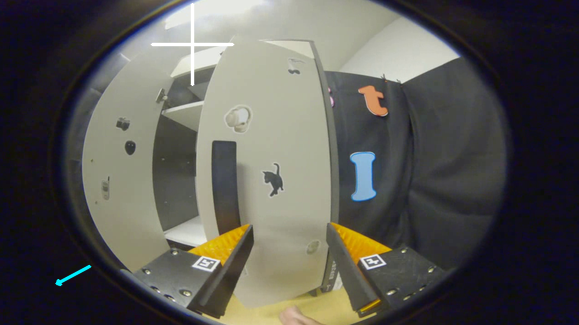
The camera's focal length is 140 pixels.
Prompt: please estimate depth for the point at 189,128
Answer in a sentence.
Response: Looking through the camera, the point at 189,128 is about 393mm away.

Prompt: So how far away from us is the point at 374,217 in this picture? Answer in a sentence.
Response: Relative to the camera, the point at 374,217 sits at a depth of 635mm.

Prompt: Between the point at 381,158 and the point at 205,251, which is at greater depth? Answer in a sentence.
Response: Looking at the point at 381,158 and the point at 205,251, the one further back is the point at 381,158.

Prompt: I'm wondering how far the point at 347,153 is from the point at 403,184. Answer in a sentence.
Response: Taking depth into account, the point at 403,184 and the point at 347,153 are 451mm apart.

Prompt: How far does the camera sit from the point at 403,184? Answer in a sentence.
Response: The z-distance from the camera to the point at 403,184 is 612mm.

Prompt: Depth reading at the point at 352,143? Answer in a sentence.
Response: From where the picture was taken, the point at 352,143 is about 676mm away.

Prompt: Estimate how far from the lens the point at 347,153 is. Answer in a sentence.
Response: Relative to the camera, the point at 347,153 sits at a depth of 678mm.

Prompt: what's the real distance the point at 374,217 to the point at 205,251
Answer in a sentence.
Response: From the point at 374,217 to the point at 205,251 it is 857mm.

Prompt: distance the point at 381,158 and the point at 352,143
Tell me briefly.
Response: Straight-line distance, the point at 381,158 to the point at 352,143: 199mm.

